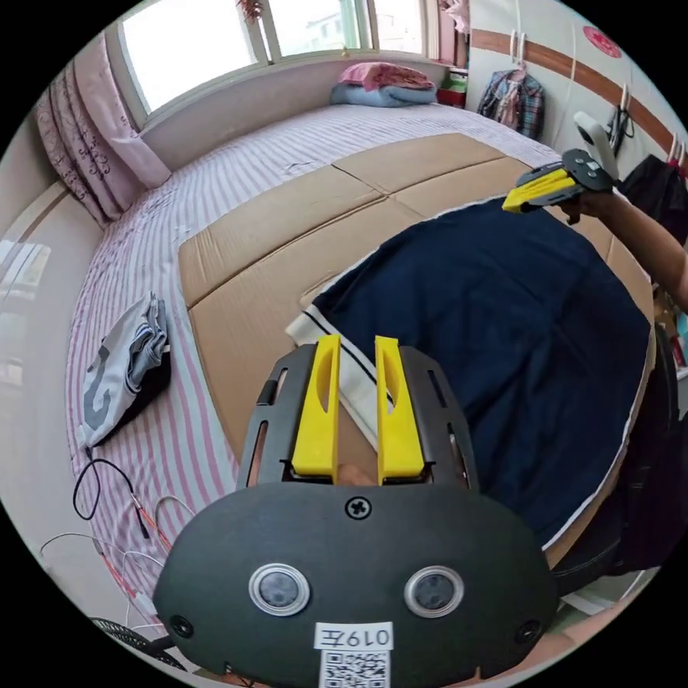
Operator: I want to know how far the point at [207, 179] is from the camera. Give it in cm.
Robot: 129.0
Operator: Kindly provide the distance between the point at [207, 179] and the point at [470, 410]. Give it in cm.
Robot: 223.6
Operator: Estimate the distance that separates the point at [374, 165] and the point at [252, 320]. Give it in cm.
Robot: 104.0
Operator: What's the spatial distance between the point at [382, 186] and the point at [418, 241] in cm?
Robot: 43.7
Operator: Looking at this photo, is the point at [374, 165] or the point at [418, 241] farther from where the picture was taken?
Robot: point at [374, 165]
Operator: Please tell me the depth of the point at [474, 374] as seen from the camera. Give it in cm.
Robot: 48.2
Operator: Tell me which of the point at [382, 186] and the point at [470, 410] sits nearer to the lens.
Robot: point at [470, 410]
